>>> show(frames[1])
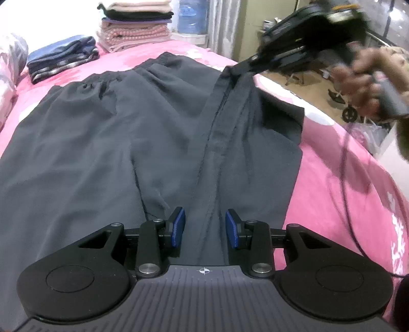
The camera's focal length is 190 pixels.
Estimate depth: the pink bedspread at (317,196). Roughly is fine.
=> 7 inches
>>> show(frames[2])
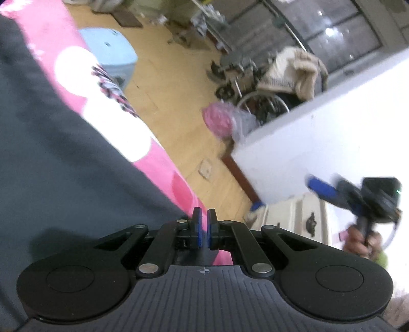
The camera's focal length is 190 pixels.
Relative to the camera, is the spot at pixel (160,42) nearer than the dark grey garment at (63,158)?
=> no
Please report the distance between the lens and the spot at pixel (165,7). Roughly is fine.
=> 53 inches
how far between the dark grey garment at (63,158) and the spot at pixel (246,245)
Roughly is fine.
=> 6 inches
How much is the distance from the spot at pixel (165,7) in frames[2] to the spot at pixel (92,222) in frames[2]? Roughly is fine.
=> 81 inches
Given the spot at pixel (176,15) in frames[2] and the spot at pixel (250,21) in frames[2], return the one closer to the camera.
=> the spot at pixel (176,15) in frames[2]
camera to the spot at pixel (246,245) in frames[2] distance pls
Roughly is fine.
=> 3 inches
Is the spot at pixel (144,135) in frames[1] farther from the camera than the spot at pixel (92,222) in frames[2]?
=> yes
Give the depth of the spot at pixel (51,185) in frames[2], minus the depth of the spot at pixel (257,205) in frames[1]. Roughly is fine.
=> -2 inches
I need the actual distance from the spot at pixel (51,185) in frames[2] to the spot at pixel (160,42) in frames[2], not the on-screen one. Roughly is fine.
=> 65 inches
